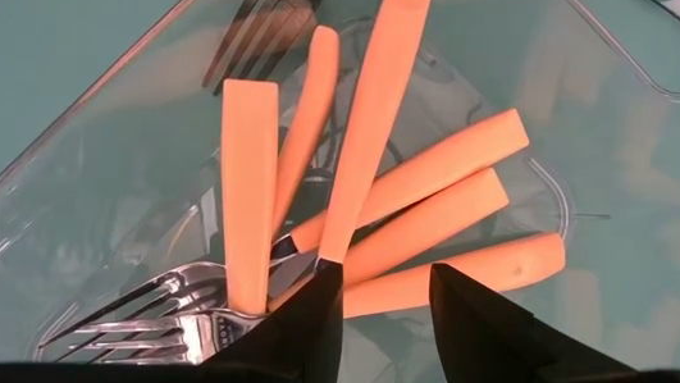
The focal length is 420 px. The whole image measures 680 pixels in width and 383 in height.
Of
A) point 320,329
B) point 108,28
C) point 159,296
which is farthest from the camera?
point 108,28

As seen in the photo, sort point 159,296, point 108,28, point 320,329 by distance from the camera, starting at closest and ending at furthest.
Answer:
point 320,329 < point 159,296 < point 108,28

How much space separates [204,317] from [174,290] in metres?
0.015

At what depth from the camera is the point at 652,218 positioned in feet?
0.649

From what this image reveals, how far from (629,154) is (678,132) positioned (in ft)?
0.092

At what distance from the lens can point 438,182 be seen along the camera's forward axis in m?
0.170

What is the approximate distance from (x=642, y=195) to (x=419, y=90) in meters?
0.121

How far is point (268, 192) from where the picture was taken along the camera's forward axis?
14.7 cm

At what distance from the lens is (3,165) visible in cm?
17.6

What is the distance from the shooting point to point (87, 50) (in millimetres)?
181

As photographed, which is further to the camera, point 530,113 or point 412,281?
point 530,113

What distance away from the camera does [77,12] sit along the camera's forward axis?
0.181 metres

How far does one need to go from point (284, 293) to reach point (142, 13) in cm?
13.6

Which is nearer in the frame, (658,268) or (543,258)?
(543,258)

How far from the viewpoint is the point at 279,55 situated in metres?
0.181

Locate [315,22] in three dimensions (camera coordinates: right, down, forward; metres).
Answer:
(-0.011, -0.073, 0.183)

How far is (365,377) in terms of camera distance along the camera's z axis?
18.4 centimetres

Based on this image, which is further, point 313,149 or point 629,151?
point 629,151

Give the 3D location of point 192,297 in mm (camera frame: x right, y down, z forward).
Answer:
(-54, 39, 150)

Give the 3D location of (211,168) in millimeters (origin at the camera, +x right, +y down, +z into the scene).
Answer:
(-56, -10, 183)

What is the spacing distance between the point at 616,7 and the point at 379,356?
20.2cm

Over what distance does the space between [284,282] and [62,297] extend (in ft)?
0.331

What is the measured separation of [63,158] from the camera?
17.8 cm
